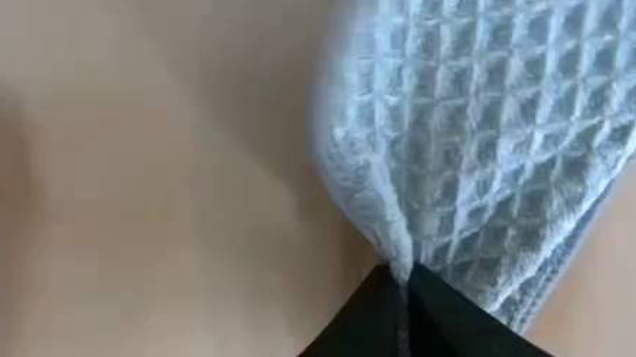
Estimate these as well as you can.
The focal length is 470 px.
<question>Check: the pale grey-blue microfiber towel near (524, 118) nearer than 6.1 inches to camera? (Y/N)</question>
<answer>Y.</answer>
<question>In this image, is the light wooden desk near (107, 161) over 3 inches away from the camera? (Y/N)</question>
<answer>Y.</answer>
<question>From this vantage point, how far off is the spot at (523, 294)? Give it in inches.</question>
<answer>I'd say 4.0 inches.</answer>
<question>Please compute the straight-line distance between the pale grey-blue microfiber towel near (524, 118) and the light wooden desk near (107, 161). Give it in inches.</question>
<answer>That's roughly 3.6 inches.</answer>
<question>What depth would a depth sensor at the camera report for the spot at (48, 98)? Give it in inches.</question>
<answer>The depth is 4.2 inches.</answer>
<question>What's the camera depth reading for the spot at (488, 0)? Give it in inches.</question>
<answer>Maybe 3.8 inches.</answer>
